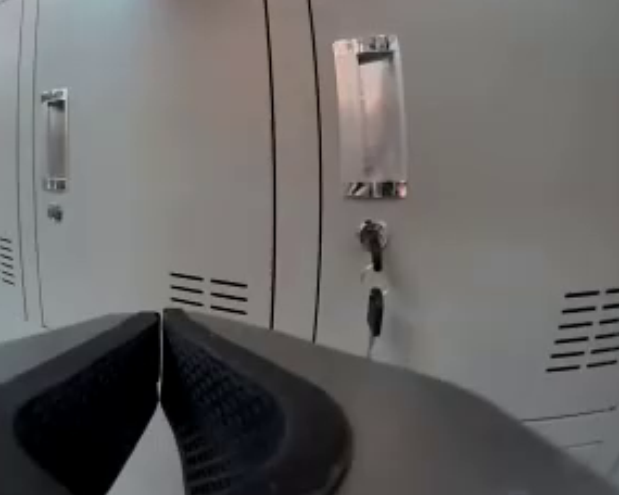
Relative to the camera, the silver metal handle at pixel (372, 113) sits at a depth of 0.214 m.
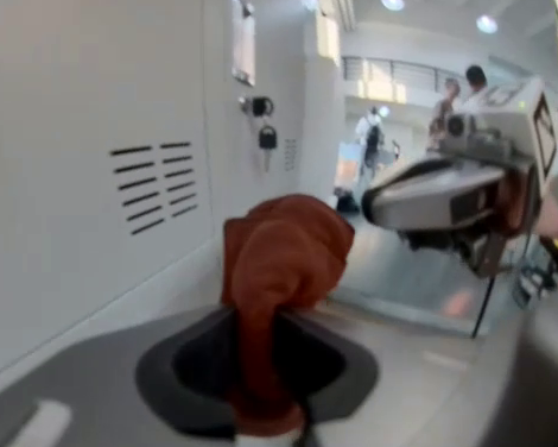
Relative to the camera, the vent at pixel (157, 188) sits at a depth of 0.110 m.
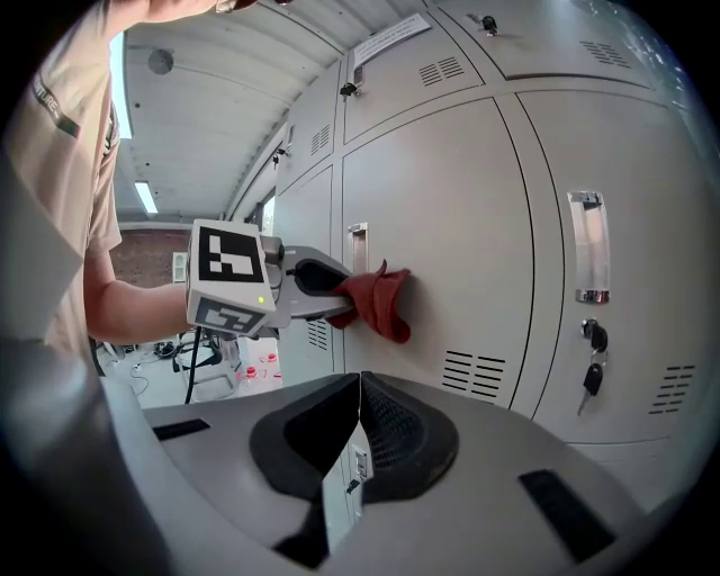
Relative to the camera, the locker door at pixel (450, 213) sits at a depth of 0.170 m.
